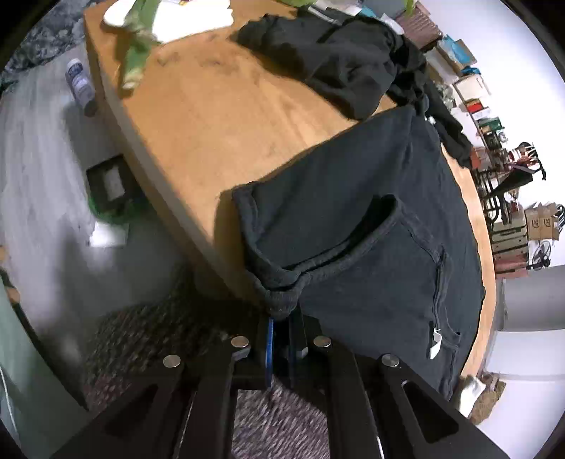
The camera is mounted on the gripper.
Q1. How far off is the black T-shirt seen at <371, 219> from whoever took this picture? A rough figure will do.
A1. It's roughly 146mm from the lens.

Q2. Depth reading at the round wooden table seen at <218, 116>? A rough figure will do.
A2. It's about 123mm away.

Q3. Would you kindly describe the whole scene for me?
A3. A gripper is at the edge of a table, touching a piece of clothing that is spread out there. More fabric lies bunched up farther back, and a few items are on the floor beside the table. Assorted belongings are crowded together on the right side of the view.

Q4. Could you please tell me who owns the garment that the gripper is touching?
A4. I'm afraid the photo doesn't show who owns it.

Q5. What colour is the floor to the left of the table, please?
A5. Grey.

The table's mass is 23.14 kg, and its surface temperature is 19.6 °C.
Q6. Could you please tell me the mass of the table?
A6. 23.14 kg.

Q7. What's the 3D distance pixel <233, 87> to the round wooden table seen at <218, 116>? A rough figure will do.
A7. ~33mm

